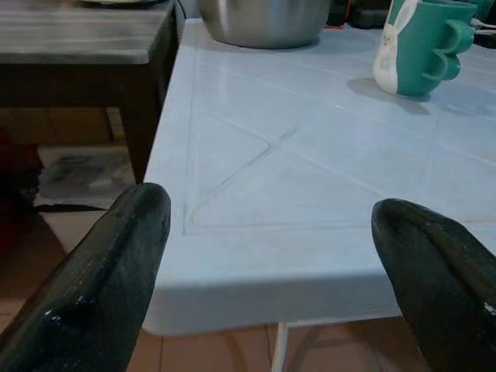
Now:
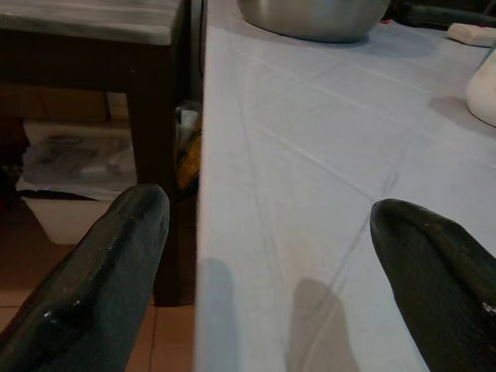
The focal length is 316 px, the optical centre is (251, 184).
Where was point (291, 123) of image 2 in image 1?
[229, 106]
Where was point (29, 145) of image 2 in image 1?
[43, 167]
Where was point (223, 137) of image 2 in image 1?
[176, 117]
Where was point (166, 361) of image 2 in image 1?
[176, 351]
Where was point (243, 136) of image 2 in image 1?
[191, 116]
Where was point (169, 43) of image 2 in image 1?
[147, 61]
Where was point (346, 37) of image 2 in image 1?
[295, 42]
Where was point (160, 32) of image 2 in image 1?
[140, 54]
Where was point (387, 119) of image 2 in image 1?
[307, 98]
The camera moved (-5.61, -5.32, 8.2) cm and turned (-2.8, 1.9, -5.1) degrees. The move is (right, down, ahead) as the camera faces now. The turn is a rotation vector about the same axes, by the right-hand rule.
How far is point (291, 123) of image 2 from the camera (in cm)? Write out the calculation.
Match in image 1: (229, 106)
Lens distortion: small
Without the rotation = (229, 106) rotated by (2.8, -1.9, 5.1) degrees = (226, 87)
Parallax in x = 226 - 291 = -65 px
Pixels from centre = 226 - 251 = -25 px
Depth = (focal length * move right - pixels from centre * move ahead) / parallax = (316 * (-5.61) - (-25) * 8.2) / (-65) = (-1772.76 - (-205)) / (-65) = -1567.76 / (-65) = 24.1 cm
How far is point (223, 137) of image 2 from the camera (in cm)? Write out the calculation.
Match in image 1: (176, 117)
Lens distortion: small
Without the rotation = (176, 117) rotated by (2.8, -1.9, 5.1) degrees = (171, 93)
Parallax in x = 171 - 223 = -52 px
Pixels from centre = 171 - 251 = -80 px
Depth = (focal length * move right - pixels from centre * move ahead) / parallax = (316 * (-5.61) - (-80) * 8.2) / (-52) = (-1772.76 - (-656)) / (-52) = -1116.76 / (-52) = 21.5 cm
